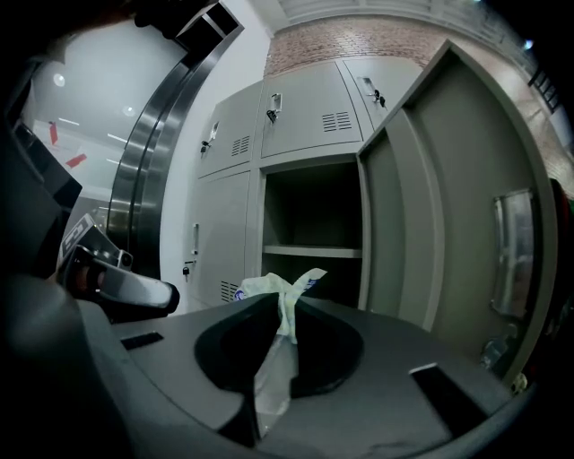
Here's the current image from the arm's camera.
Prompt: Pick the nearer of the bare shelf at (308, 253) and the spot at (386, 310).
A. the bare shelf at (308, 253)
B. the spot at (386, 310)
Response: B

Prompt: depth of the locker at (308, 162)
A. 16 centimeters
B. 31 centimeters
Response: B

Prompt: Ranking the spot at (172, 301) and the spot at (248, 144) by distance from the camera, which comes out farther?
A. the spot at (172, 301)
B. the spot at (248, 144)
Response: B

